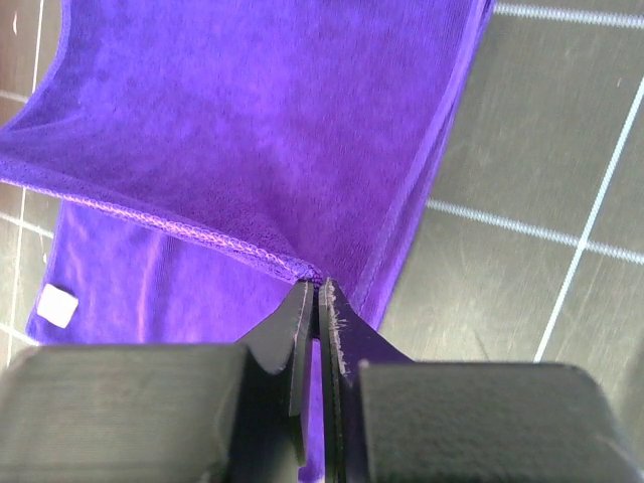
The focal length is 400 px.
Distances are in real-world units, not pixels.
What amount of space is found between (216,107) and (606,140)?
0.212 meters

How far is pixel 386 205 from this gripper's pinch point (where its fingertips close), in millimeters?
77

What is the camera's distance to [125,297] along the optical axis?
313 millimetres

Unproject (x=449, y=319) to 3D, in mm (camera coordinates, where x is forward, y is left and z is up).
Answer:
(231, -74, -46)

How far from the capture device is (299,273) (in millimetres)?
143

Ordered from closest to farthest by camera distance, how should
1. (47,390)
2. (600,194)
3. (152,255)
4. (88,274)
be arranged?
(47,390), (600,194), (152,255), (88,274)

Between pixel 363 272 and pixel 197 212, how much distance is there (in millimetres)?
98

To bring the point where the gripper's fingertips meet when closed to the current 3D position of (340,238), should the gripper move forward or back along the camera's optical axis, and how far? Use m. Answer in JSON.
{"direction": "forward", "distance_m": 0.060}

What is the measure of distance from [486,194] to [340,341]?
164 mm

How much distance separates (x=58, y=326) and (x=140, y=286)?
3.85 inches

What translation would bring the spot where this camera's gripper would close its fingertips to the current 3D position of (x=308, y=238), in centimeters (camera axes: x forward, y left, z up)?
(6.3, 0.5, 1.9)

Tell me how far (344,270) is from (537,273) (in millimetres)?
105

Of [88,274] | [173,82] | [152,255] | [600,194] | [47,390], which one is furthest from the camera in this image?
[88,274]

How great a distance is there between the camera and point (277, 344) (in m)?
0.083

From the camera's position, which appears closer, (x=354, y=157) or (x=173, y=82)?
(x=354, y=157)

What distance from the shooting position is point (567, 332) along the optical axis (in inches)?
8.28

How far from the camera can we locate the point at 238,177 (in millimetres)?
225

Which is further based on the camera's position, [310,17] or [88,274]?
[88,274]

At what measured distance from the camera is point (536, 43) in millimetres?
201

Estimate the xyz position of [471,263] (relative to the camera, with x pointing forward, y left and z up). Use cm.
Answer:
(22.3, -8.4, -1.3)

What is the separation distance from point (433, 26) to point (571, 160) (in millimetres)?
99

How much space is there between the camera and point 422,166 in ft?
0.680

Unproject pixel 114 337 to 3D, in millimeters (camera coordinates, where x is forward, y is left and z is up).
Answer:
(321, 172, -79)

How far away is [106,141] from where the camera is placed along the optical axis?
24.5cm

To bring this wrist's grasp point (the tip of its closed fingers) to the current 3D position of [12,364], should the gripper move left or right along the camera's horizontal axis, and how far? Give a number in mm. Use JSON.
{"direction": "left", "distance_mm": 25}

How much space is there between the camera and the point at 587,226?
0.662 feet

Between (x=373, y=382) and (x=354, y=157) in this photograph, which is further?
(x=354, y=157)
